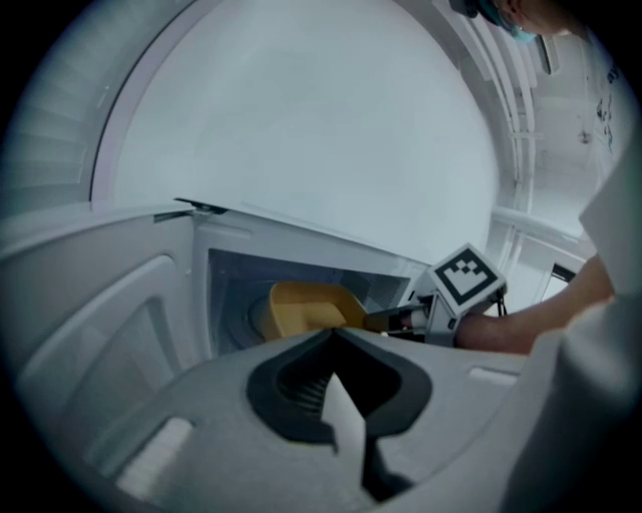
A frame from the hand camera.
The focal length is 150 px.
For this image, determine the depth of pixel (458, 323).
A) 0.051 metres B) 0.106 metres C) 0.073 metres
B
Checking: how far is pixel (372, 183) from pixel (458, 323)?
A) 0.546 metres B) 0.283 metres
A
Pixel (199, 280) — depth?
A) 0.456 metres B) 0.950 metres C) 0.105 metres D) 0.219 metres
C
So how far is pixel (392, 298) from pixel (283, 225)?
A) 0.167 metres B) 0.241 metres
B
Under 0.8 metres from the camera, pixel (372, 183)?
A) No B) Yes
B
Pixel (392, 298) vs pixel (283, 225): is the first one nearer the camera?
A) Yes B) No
B
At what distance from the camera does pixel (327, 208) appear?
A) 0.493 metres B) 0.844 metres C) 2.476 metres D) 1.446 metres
A
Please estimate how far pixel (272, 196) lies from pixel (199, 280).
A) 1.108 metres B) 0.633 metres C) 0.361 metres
C
